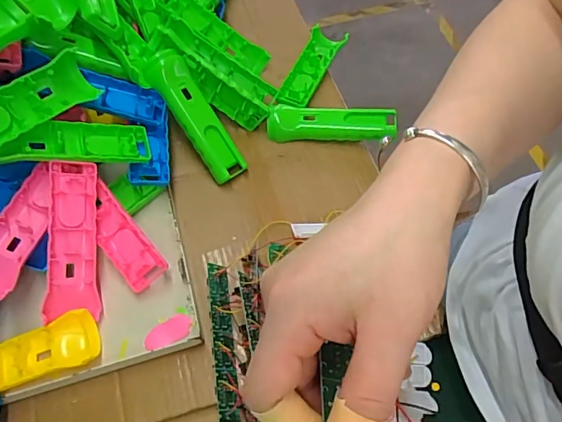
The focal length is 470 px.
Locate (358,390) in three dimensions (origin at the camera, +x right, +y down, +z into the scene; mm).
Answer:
(30, 69, 179)

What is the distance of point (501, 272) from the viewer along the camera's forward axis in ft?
1.16

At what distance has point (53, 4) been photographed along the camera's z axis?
460 millimetres

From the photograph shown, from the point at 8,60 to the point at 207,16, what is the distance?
9.41 inches

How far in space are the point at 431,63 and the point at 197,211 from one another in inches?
57.14

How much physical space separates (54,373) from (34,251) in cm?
11.4

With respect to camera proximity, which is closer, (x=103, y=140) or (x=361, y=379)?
(x=361, y=379)

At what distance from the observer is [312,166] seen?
563mm

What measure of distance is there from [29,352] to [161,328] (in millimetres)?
118

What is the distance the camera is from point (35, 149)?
440 mm

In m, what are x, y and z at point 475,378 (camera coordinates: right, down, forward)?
(0.163, 0.140, 0.391)

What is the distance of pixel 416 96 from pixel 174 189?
1.39 m

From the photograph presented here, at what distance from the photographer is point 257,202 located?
52.5cm

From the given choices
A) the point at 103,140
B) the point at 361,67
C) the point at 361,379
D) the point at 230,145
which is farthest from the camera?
the point at 361,67

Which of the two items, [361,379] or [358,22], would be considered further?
[358,22]

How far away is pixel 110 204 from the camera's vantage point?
467mm

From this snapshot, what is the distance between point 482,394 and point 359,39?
1.52 m

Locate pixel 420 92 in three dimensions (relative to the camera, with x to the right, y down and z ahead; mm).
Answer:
(507, -429, 1700)

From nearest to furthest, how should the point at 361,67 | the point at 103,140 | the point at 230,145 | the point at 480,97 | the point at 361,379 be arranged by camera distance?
1. the point at 361,379
2. the point at 480,97
3. the point at 103,140
4. the point at 230,145
5. the point at 361,67

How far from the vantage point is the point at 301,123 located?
0.57 metres

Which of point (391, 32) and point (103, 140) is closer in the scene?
point (103, 140)

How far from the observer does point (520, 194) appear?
0.39m

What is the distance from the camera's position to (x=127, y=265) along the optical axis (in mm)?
464
